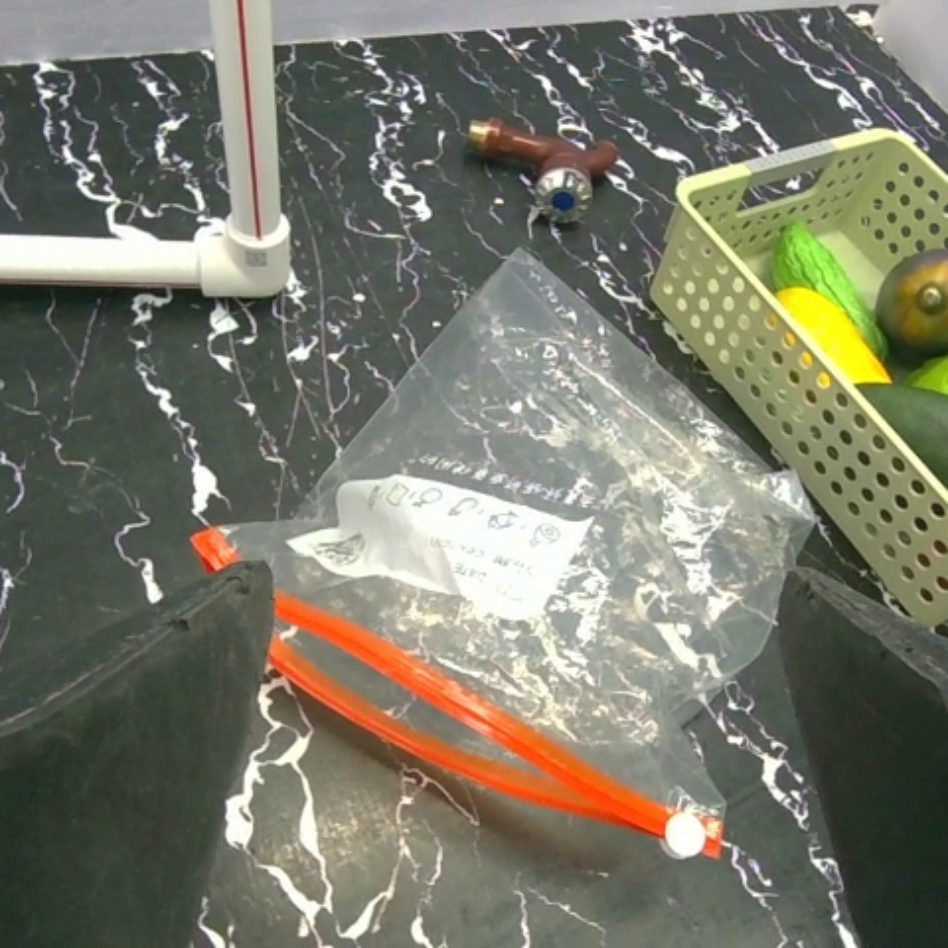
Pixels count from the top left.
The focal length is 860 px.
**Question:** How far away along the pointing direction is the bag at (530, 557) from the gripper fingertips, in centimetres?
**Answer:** about 10.7 cm

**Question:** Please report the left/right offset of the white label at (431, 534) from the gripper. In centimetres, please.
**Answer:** left 3.9 cm

